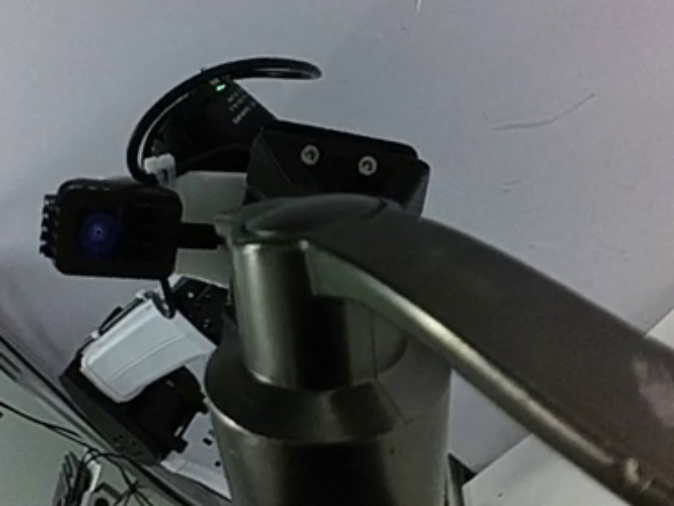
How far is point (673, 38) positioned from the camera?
0.573 meters

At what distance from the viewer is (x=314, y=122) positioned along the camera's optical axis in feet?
2.111

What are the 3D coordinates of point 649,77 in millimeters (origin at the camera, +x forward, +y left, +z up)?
(590, -333, 186)

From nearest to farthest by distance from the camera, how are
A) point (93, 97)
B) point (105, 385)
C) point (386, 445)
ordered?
1. point (386, 445)
2. point (105, 385)
3. point (93, 97)

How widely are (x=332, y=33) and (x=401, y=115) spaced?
4.34 inches

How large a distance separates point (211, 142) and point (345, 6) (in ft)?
1.190

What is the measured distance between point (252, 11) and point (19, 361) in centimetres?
54.5

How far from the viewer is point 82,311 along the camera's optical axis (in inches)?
29.58

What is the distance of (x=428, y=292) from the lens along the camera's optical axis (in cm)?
5.1

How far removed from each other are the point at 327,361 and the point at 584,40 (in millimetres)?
625

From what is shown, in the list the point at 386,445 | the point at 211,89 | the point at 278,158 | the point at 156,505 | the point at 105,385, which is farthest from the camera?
the point at 156,505

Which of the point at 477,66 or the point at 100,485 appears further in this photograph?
the point at 100,485

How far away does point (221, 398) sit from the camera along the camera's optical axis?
0.070m

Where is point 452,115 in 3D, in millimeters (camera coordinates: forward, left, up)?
(628, -119, 142)

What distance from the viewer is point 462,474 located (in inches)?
30.33

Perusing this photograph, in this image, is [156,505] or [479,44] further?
[156,505]

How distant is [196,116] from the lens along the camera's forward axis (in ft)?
0.989

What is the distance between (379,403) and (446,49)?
0.593 m

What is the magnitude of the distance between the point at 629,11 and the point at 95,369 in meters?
0.619

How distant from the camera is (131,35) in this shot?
2.051 feet

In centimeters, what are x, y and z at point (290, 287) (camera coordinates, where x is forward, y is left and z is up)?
(6.2, 0.5, -0.3)

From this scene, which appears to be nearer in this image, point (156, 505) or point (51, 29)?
point (51, 29)

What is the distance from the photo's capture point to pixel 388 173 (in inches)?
8.95
